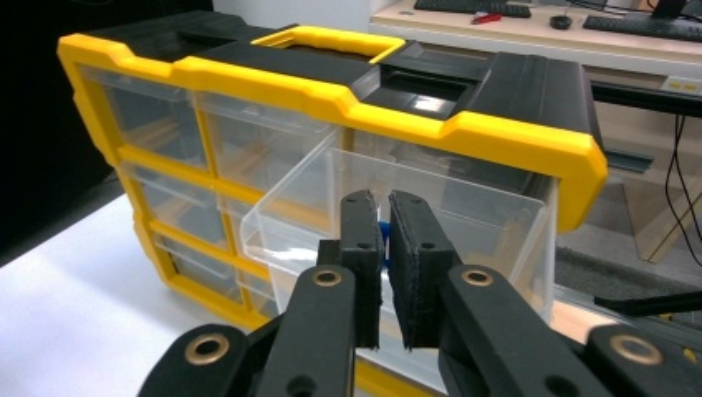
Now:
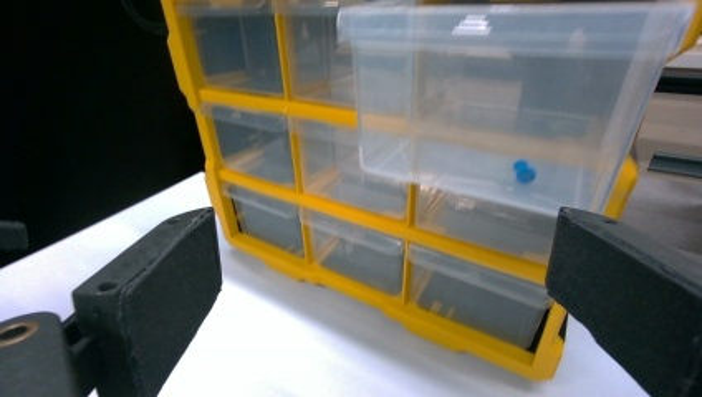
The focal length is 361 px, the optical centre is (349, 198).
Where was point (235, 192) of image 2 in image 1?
[167, 245]
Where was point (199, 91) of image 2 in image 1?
[117, 149]
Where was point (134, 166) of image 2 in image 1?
[56, 151]
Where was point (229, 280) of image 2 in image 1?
[166, 328]
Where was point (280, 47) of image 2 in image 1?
[202, 131]
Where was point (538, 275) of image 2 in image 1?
hidden
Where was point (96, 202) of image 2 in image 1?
[13, 194]
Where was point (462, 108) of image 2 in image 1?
hidden
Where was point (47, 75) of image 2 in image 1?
out of view
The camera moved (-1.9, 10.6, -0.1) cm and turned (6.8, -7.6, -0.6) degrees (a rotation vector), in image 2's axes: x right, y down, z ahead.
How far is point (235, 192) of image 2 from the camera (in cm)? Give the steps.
In image 1: (167, 245)
Lens distortion: small
Without the rotation = (167, 245) rotated by (-6.8, 7.6, 0.6) degrees = (220, 284)
Parallax in y = 284 − 192 = 92 px
Pixels from centre = 284 − 198 = 86 px
Depth = (focal length × move down − pixels from centre × move ahead) ÷ parallax = (361 × 10.6 − 86 × (-0.1)) ÷ 92 = (3826.6 − (-8.6)) ÷ 92 = 3835.2 ÷ 92 = 41.7 cm
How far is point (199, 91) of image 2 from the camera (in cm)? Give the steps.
In image 1: (117, 149)
Lens distortion: small
Without the rotation = (117, 149) rotated by (-6.8, 7.6, 0.6) degrees = (182, 192)
Parallax in y = 192 − 91 = 101 px
Pixels from centre = 192 − 198 = -6 px
Depth = (focal length × move down − pixels from centre × move ahead) ÷ parallax = (361 × 10.6 − (-6) × (-0.1)) ÷ 101 = (3826.6 − 0.6) ÷ 101 = 3826 ÷ 101 = 37.9 cm
